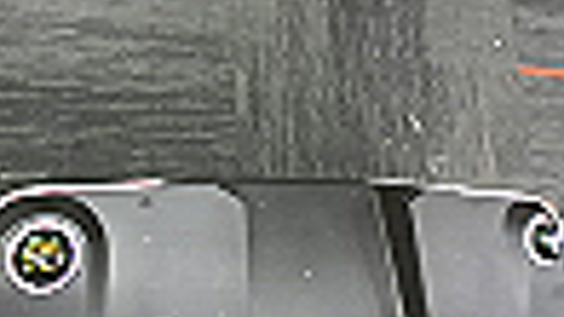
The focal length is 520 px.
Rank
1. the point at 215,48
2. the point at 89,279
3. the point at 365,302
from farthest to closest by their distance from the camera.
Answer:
the point at 215,48
the point at 365,302
the point at 89,279

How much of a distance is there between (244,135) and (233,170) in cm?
5.8

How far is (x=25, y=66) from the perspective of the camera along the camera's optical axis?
65.2cm

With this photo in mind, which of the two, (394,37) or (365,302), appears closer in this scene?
(365,302)

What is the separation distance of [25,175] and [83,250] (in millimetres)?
291

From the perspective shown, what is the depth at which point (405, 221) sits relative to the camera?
1.880 ft

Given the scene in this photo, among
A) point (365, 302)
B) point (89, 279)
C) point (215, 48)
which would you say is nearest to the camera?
point (89, 279)

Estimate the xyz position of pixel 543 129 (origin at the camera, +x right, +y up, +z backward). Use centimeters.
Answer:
(53.2, 6.0, -108.5)

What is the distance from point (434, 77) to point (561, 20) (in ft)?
1.346

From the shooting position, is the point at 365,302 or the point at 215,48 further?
the point at 215,48

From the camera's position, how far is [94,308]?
1.304ft

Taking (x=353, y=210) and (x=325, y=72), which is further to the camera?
(x=325, y=72)

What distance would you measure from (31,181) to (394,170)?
0.577 metres

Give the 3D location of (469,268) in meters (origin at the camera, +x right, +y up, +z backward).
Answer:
(0.200, -0.117, -0.575)

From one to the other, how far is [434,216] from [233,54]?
396 millimetres

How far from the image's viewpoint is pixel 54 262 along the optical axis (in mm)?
396

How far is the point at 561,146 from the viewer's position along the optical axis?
1.100 meters

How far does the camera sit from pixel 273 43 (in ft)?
2.730

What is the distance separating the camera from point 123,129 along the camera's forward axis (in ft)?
2.307

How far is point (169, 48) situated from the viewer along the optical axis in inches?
29.49

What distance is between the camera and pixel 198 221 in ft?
1.491

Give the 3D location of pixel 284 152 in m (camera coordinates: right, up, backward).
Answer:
(0.004, 0.010, -0.815)

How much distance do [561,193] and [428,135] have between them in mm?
340
